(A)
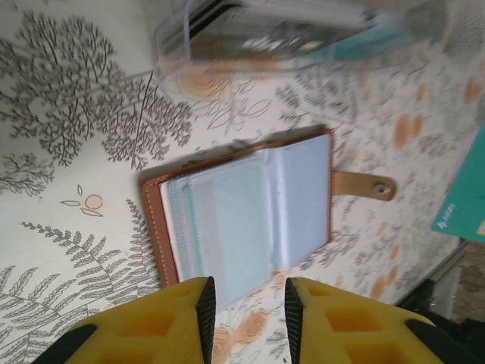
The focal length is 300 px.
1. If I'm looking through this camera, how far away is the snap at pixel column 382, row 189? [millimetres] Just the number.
237
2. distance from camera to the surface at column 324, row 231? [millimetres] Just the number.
250
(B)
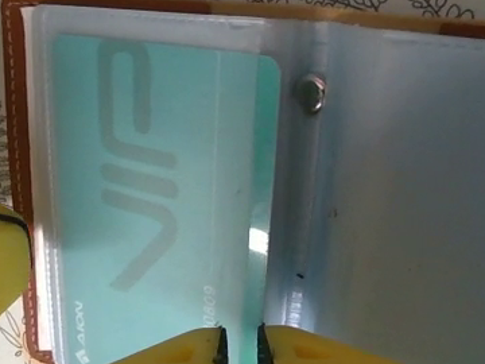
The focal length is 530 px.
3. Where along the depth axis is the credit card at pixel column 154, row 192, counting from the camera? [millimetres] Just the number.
108
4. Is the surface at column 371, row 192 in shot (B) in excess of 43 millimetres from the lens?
Yes
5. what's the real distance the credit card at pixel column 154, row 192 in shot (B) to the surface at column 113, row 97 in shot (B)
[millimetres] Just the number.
21
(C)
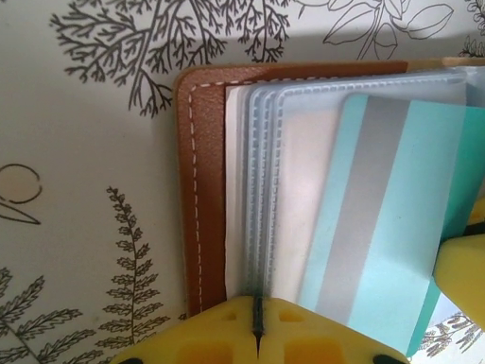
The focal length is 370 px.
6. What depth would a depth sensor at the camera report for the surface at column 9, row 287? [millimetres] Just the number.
68
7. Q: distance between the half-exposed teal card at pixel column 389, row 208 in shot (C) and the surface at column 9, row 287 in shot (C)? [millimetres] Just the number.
86
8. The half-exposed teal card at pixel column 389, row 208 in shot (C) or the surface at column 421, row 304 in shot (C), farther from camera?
surface at column 421, row 304 in shot (C)
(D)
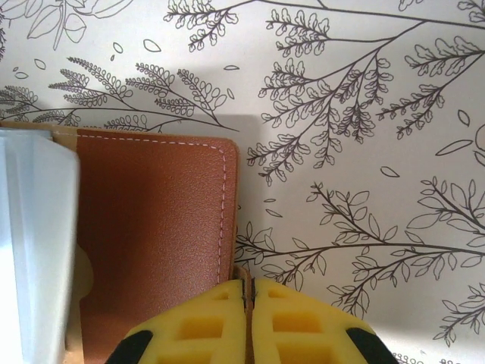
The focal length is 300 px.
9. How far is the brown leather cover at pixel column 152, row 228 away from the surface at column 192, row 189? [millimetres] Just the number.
20
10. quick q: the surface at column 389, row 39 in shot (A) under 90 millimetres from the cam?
No
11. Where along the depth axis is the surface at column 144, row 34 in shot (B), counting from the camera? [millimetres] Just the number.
99
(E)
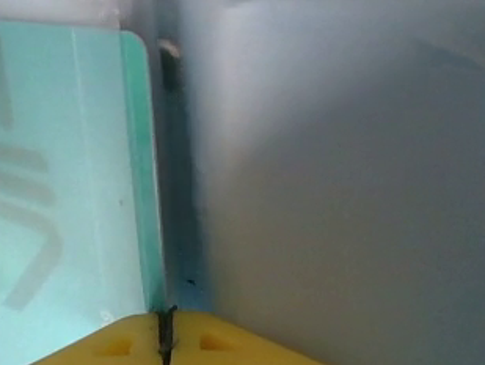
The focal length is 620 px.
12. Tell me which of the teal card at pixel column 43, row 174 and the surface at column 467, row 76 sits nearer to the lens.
surface at column 467, row 76
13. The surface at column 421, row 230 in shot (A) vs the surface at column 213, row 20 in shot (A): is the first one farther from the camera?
Yes
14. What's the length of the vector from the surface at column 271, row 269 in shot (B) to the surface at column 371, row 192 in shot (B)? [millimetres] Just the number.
25
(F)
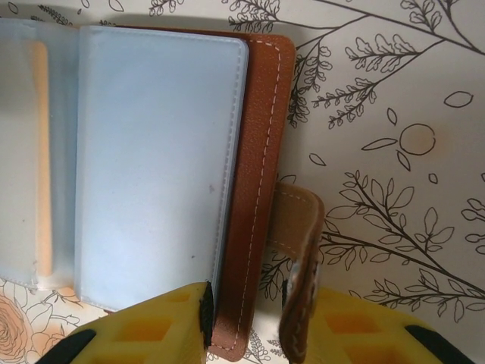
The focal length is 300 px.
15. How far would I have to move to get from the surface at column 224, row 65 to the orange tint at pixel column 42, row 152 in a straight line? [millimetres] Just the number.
75
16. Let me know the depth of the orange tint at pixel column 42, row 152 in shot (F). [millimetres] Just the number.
107
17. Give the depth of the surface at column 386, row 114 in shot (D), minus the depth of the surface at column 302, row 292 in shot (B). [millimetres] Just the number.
-23
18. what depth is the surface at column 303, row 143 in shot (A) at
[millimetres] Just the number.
208
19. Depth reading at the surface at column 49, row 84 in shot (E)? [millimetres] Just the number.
89
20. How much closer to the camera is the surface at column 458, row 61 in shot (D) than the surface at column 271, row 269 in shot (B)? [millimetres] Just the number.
23
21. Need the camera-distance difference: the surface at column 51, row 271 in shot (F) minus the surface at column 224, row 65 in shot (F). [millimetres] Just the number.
32
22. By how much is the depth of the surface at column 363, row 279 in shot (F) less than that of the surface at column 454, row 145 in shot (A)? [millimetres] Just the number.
366
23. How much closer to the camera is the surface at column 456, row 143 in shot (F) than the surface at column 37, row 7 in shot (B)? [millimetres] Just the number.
38
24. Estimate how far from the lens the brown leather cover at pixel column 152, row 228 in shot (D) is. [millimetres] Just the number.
100
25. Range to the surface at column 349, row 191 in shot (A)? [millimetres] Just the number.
257
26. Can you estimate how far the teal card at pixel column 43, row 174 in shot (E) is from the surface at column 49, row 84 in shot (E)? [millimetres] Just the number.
16
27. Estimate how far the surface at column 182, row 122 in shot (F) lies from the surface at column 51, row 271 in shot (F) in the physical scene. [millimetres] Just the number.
82
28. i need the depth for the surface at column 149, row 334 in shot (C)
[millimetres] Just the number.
87
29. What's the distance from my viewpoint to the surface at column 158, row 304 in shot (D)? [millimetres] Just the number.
105
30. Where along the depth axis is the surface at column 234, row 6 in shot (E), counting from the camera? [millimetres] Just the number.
73
